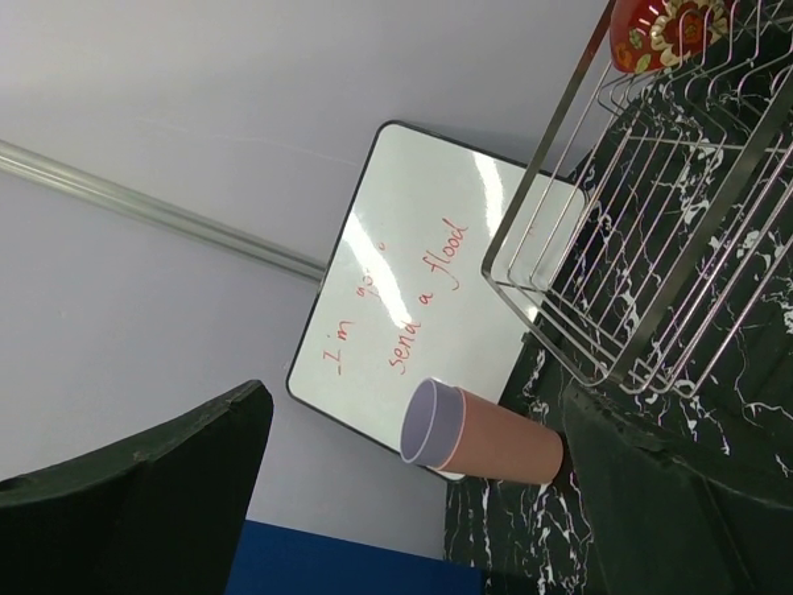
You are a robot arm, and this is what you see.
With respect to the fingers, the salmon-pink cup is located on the right.
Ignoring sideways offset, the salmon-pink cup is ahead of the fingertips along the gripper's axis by 6 inches.
